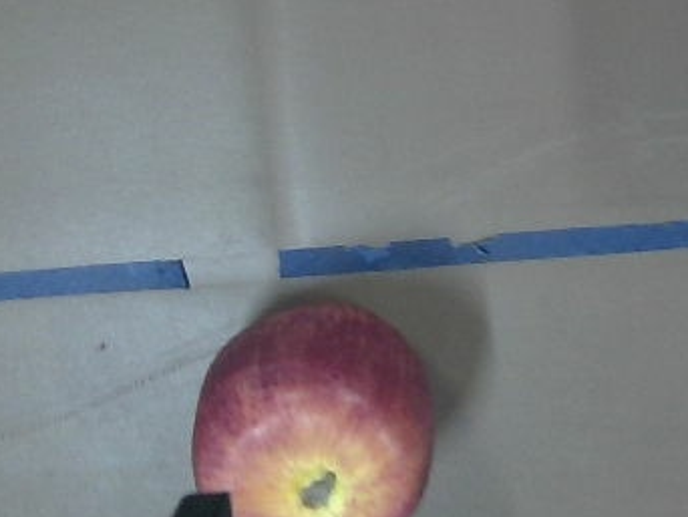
<question>What lateral offset separates the red apple @ [314, 413] from the gripper's fingertips? Answer in a sentence.</question>
<answer>For the fingers to line up with the red apple @ [314, 413], the hand should shift 5.0 cm left.</answer>
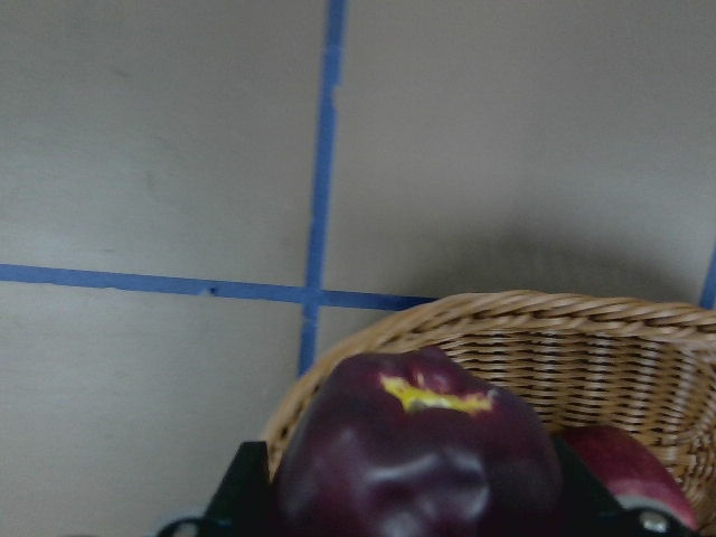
<question>What lateral offset separates the red apple @ [620, 461] from the gripper's fingertips? Answer in a sentence.</question>
<answer>For the fingers to line up with the red apple @ [620, 461], the hand should shift 12.9 cm right.</answer>
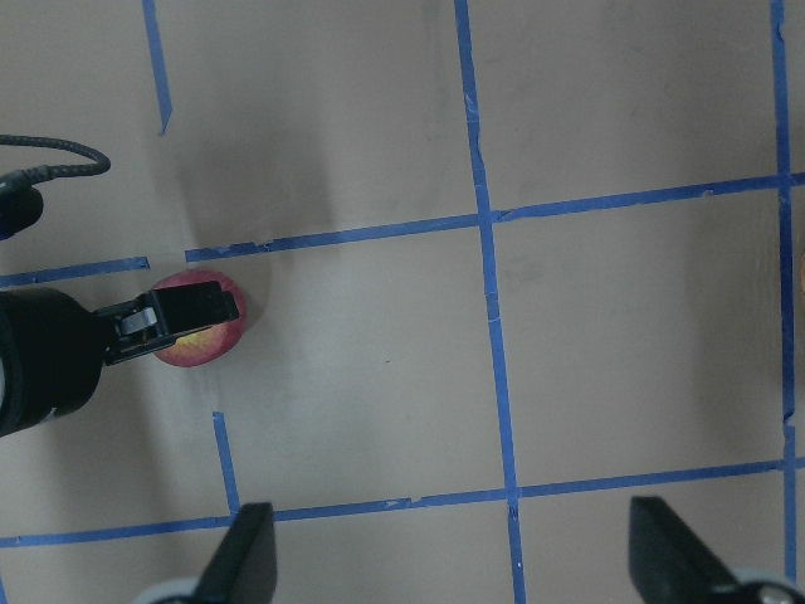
<question>What lateral offset separates the red apple @ [203, 346] from the gripper's fingertips? Answer in a sentence.</question>
<answer>For the fingers to line up with the red apple @ [203, 346], the hand should shift 16.5 cm left.</answer>
